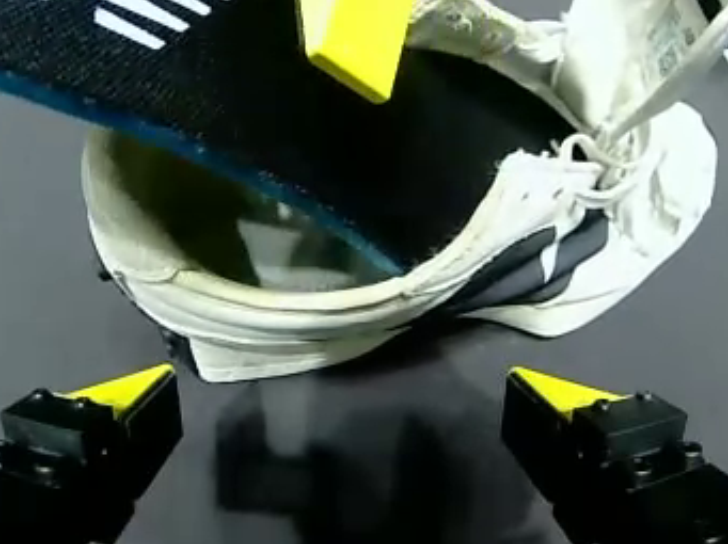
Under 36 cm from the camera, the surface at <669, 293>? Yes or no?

Yes

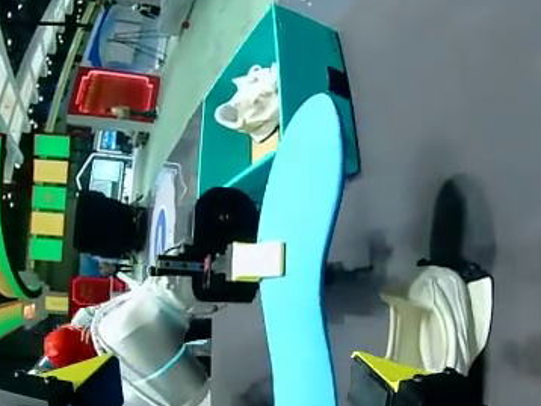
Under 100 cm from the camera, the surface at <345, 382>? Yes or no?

Yes

